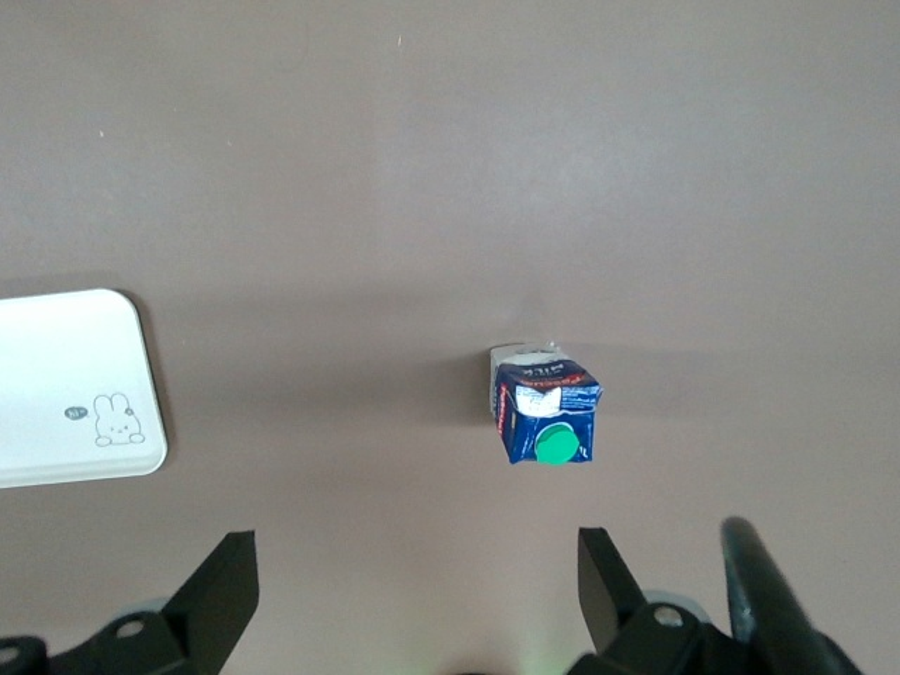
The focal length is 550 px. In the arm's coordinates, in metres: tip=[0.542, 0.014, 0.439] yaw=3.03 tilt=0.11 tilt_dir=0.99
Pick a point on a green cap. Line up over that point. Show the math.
Green cap: pixel (557, 443)
Where the gripper would land: (458, 311)
Error right in the image ≈ 0.081 m
Error up in the image ≈ -0.075 m
Image right, in the arm's axes = (cos(yaw), sin(yaw)) = (cos(3.03), sin(3.03)) = (-0.994, 0.111)
Image up, in the arm's axes = (-sin(yaw), cos(yaw)) = (-0.111, -0.994)
Move = error right * image right + error up * image up = 0.081 * (-0.994, 0.111) + (-0.075) * (-0.111, -0.994) = (-0.072, 0.084) m
Target = tip + move = (0.542, 0.014) + (-0.072, 0.084) = (0.470, 0.098) m
Distance to move = sqrt((-0.072)^2 + 0.084^2) = 0.111 m
Already lined up (within 0.02 m)? 0.111 >= 0.02, so no
